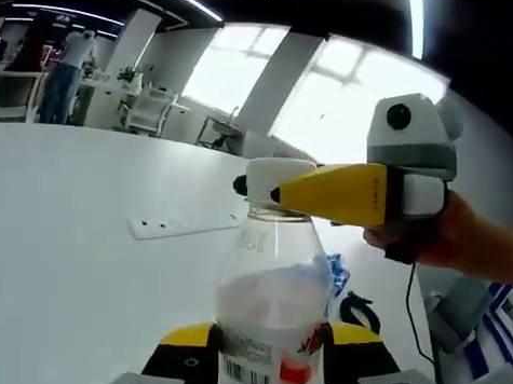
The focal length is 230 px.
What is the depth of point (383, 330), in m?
0.41
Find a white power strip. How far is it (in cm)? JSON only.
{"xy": [170, 227], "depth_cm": 37.0}
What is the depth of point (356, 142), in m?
2.35
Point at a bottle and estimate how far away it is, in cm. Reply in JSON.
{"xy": [275, 283], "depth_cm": 8.7}
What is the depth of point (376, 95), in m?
2.15
